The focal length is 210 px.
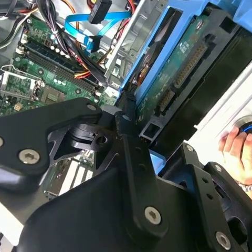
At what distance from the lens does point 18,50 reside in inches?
13.73

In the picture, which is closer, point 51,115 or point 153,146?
point 51,115

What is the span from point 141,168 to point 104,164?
0.03 metres

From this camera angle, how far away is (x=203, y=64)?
10.3 centimetres

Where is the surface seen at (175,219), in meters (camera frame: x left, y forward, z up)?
(-0.018, 0.073, -0.033)

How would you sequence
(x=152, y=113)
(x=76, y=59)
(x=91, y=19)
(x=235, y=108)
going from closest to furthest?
(x=152, y=113) < (x=91, y=19) < (x=76, y=59) < (x=235, y=108)

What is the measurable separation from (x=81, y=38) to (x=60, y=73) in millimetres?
193

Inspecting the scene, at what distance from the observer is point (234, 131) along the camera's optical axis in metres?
0.42

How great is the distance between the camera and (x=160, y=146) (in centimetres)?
12.9

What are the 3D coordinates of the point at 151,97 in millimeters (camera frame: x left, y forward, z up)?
(-16, 130, 18)

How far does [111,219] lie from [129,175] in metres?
0.02

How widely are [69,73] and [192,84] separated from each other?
307mm

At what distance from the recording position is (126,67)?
36.7cm

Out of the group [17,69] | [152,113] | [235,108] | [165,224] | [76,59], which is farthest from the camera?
[235,108]

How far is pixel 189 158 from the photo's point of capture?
0.11 meters

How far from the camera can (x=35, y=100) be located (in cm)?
41.6

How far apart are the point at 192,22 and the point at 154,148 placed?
0.07 meters

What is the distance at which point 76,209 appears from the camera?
0.200 feet

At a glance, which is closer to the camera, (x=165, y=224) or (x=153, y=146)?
(x=165, y=224)

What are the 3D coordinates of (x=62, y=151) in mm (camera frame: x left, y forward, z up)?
(31, 104, -13)

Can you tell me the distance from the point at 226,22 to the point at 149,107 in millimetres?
60

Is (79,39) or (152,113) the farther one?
(79,39)

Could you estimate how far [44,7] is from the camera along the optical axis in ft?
0.87
